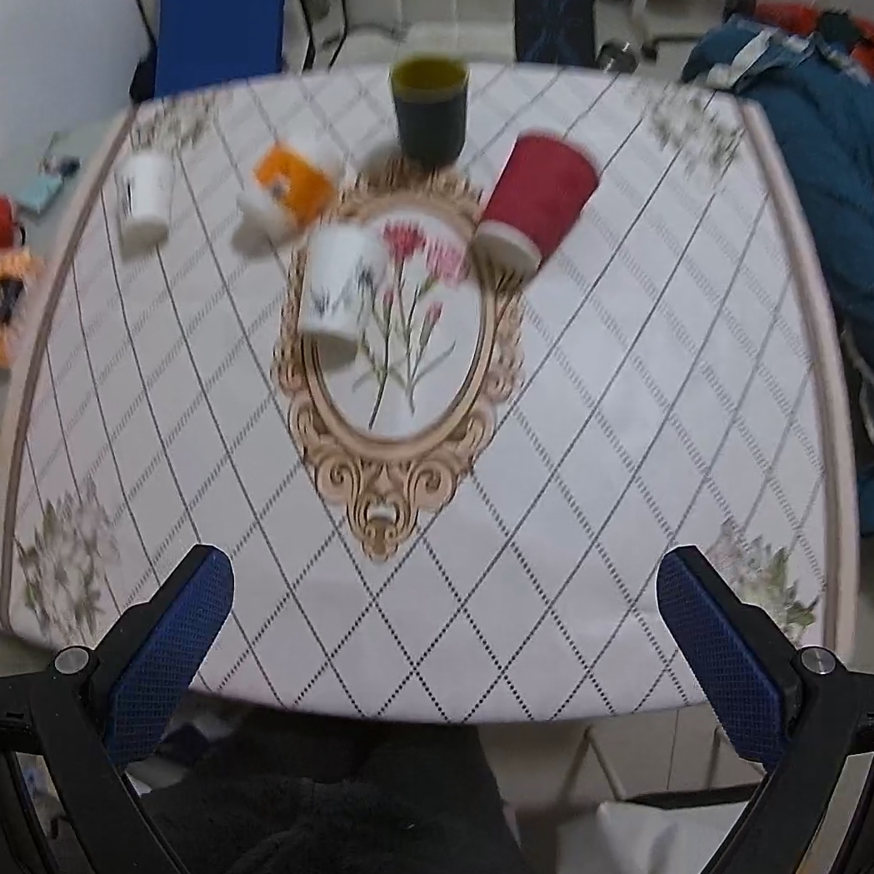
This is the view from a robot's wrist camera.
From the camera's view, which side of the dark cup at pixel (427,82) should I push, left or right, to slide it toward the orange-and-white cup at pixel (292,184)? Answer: right
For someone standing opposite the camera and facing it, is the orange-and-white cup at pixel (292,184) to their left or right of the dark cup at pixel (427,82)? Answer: right
